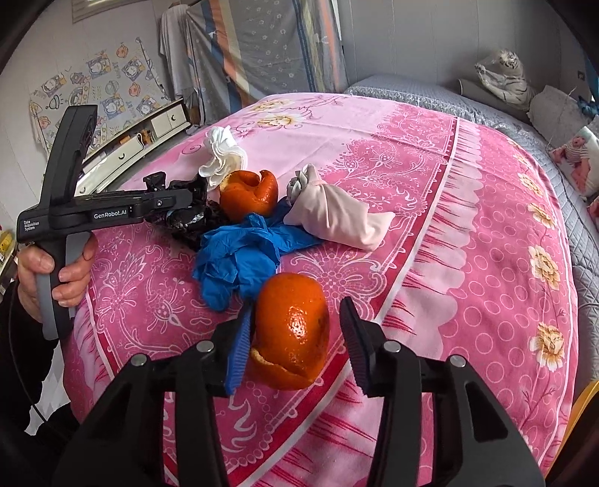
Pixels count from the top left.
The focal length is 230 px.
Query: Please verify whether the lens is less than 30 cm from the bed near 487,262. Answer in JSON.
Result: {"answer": true}
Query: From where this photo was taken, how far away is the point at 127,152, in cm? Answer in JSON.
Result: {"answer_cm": 183.4}
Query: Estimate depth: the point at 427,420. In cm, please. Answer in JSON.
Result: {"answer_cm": 8.1}
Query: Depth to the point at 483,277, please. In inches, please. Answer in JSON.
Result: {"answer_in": 5.2}
